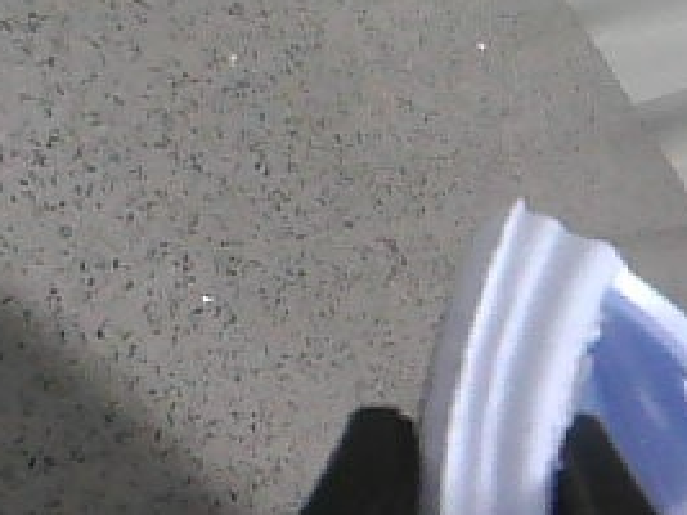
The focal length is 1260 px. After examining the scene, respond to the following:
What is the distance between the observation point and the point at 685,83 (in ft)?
2.345

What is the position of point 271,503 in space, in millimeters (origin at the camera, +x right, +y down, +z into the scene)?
(-20, 70, 376)

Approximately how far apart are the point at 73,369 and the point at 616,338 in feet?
0.644

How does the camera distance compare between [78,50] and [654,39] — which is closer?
[78,50]

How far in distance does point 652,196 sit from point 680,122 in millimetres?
60

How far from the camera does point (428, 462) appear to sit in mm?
108

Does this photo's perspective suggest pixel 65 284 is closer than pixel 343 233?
Yes

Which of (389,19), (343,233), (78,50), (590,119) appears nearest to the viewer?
(78,50)

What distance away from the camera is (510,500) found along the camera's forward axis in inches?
4.05

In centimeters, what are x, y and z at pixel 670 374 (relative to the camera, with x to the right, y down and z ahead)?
(3.9, 1.4, 15.0)

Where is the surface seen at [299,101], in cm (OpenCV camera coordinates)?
(-1.5, -5.2, 42.7)

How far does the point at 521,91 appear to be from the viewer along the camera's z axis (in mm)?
592

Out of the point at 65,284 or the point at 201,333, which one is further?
the point at 201,333

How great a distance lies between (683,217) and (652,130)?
2.29 inches

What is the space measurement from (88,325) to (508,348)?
8.81 inches

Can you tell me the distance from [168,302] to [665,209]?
459 millimetres

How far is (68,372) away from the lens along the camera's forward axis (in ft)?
1.048

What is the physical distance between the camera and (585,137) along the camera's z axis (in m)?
0.657

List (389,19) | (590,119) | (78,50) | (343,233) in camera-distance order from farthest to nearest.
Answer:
(590,119) → (389,19) → (343,233) → (78,50)

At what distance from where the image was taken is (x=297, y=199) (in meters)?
0.415

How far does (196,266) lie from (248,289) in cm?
2.4

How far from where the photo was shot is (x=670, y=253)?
0.735 meters

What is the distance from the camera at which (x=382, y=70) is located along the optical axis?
1.580 ft
